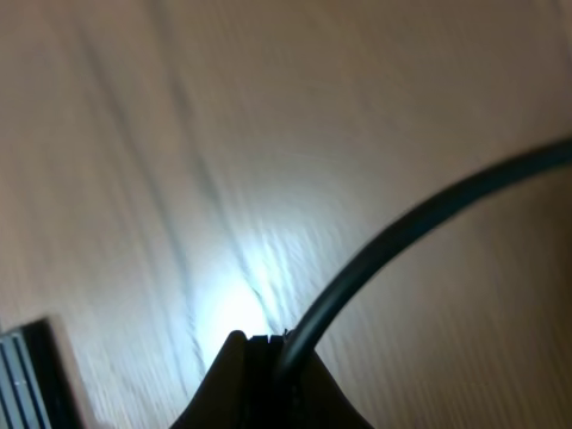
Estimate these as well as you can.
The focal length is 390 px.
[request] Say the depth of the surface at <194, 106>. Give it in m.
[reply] 0.247 metres
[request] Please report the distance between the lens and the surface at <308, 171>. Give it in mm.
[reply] 223 millimetres
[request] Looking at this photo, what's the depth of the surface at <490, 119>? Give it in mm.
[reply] 190 millimetres
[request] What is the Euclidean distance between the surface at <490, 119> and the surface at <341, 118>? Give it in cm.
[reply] 7.3 centimetres
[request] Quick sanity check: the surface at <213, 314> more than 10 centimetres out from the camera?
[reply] yes
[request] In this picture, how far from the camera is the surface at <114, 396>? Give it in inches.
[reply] 11.3 inches
